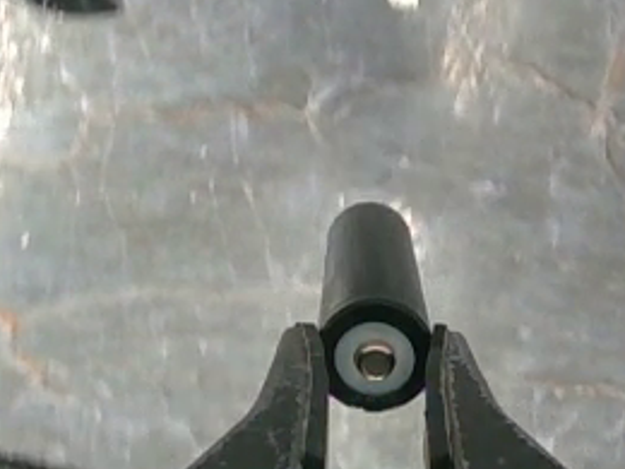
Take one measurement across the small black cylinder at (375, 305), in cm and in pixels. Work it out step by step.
Real size ≈ 1.6 cm
Edge pixels: (320, 316), (422, 297)
Size in pixels = √((422 − 320)² + (316 − 297)²) = 104 px
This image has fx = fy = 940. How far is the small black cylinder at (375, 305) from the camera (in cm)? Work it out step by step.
Distance = focal length × real size ÷ size in pixels = 940 × 1.6 ÷ 104 = 14.5 cm
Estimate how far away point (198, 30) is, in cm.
21.6
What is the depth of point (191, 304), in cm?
23.9
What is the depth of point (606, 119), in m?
0.227
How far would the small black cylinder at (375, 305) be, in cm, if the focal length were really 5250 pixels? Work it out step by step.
Distance = focal length × real size ÷ size in pixels = 5250 × 1.6 ÷ 104 = 80.8 cm
